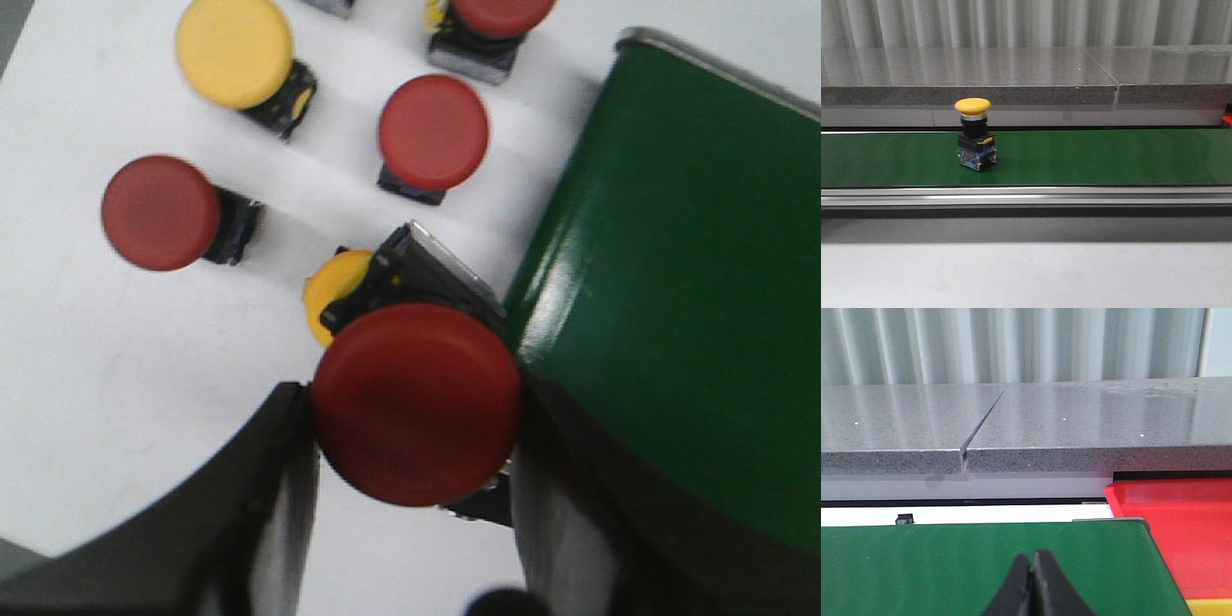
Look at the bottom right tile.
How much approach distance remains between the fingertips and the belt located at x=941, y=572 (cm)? 16.3 cm
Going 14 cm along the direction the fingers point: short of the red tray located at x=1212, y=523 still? Yes
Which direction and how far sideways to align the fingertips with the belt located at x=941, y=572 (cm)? 7.5 cm left
